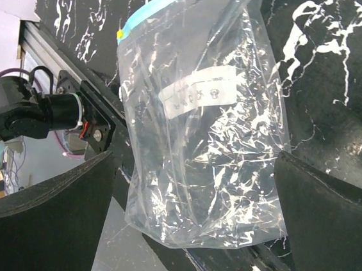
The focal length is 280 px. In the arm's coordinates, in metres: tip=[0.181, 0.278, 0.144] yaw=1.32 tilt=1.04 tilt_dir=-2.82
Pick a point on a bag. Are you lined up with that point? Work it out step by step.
Bag: at (208, 123)
Spot straight below the gripper: (294, 134)
Error right in the image ≈ -0.098 m
Error up in the image ≈ 0.005 m
Image right, in the arm's axes = (cos(yaw), sin(yaw)) = (cos(1.32), sin(1.32)) = (0.248, 0.969)
Image up, in the arm's axes = (-sin(yaw), cos(yaw)) = (-0.969, 0.248)
Move = error right × image right + error up × image up = -0.098 × (0.248, 0.969) + 0.005 × (-0.969, 0.248) = (-0.029, -0.094) m
New position = tip + move = (0.181, 0.278) + (-0.029, -0.094) = (0.152, 0.184) m
Distance to move = √((-0.029)² + (-0.094)²) = 0.098 m
Lined up (within 0.02 m)? 0.098 ≥ 0.02, so no
